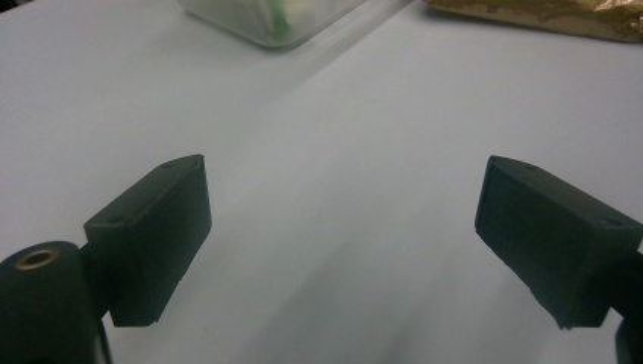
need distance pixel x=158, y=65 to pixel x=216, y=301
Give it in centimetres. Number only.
18.4
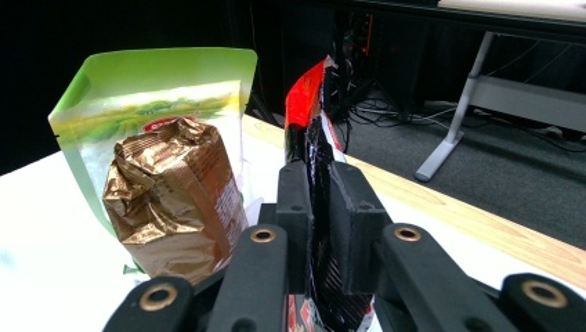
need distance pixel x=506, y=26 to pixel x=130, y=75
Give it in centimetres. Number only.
94.9
